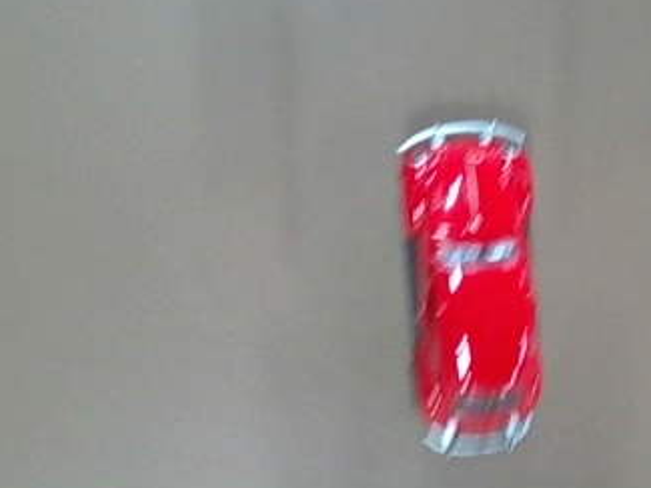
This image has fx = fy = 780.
Distance of the point at (517,159) from the lens? -> about 10.7 inches
Checking: how far is the point at (235,309) from my camera right now? -> about 11.4 inches
Depth to the point at (265,423), please. -> about 11.5 inches
what depth is the point at (35,5) at -> about 11.0 inches
In three-dimensional space, how far apart are the point at (235,309) and the point at (179,459)? -> about 2.4 inches
How far away from the viewer does the point at (623,301) sit? -> about 11.2 inches
distance camera the point at (577,443) -> about 11.5 inches
What depth would a depth sensor at the camera report for the point at (179,459)? -> about 11.6 inches
